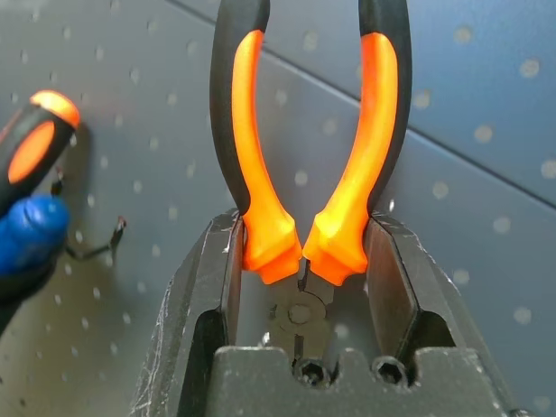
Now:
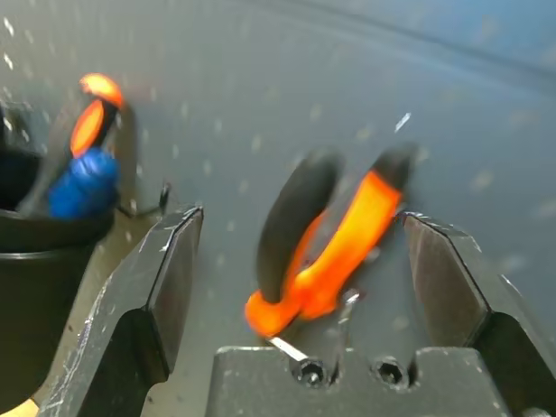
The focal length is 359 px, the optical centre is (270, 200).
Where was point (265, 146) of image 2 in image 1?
hidden
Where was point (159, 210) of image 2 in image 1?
[110, 250]
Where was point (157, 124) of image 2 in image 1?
[118, 152]
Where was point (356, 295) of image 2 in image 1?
hidden
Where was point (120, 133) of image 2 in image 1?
[72, 152]
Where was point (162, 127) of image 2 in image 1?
[123, 157]
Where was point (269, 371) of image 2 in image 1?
on the gripper
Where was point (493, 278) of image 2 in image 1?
on the gripper
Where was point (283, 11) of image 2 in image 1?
[279, 61]
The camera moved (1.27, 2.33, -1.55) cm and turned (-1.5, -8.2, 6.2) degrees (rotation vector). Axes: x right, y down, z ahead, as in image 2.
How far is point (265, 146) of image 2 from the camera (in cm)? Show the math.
In image 1: hidden, so can't triangulate
Depth by eye ≈ 18.4 cm
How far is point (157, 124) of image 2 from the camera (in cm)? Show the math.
In image 1: (118, 152)
Lens distortion: small
Without the rotation = (118, 152) rotated by (1.5, 8.2, -6.2) degrees = (171, 158)
Disparity in y = 158 - 124 = 34 px
Pixels from centre = 158 - 200 = -42 px
Depth = (focal length * move down - pixels from centre * move ahead) / disparity = (359 * 2.33 - (-42) * (-1.55)) / 34 = (836.47 - 65.1) / 34 = 771.37 / 34 = 22.7 cm
